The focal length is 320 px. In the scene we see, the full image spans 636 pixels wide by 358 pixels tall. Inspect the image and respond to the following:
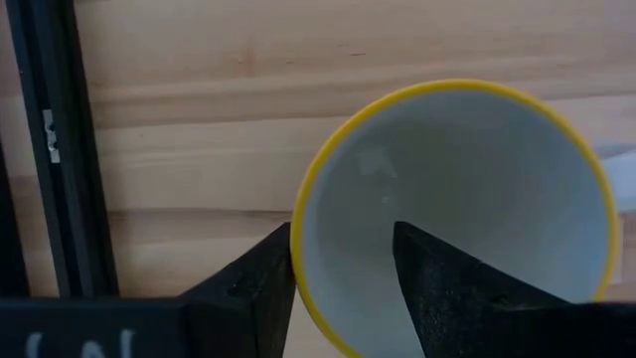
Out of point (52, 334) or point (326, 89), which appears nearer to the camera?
point (52, 334)

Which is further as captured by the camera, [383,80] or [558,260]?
[383,80]

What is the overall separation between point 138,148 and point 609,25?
27.5 centimetres

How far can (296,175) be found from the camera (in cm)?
18.8

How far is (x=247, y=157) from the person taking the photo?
187 mm

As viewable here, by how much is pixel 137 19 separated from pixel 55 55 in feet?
0.15

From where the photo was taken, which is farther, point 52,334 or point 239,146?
point 239,146

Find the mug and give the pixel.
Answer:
(448, 199)

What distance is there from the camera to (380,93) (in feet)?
0.60

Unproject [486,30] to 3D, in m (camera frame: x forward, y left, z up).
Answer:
(0.178, -0.093, 0.085)

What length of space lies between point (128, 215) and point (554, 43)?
26.5cm

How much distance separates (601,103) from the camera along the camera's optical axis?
0.18m

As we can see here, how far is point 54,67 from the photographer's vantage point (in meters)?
0.17

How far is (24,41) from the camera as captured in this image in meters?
0.16

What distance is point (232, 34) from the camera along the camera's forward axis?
0.582ft

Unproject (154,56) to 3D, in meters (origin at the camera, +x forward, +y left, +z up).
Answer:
(0.179, 0.093, 0.071)

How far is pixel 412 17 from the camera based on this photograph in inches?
6.96

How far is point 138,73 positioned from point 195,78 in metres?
0.03
